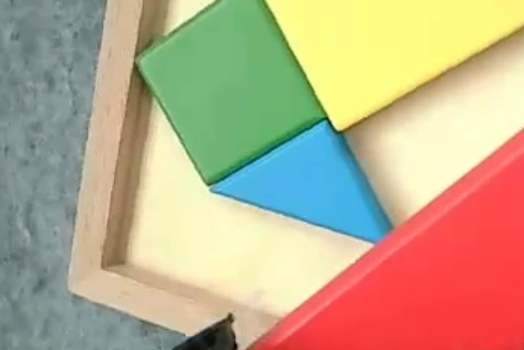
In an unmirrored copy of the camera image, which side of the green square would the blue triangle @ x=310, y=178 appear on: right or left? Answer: Right.
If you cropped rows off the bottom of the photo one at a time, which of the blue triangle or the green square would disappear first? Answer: The blue triangle.
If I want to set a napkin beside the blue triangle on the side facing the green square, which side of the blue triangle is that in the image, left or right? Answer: Left.
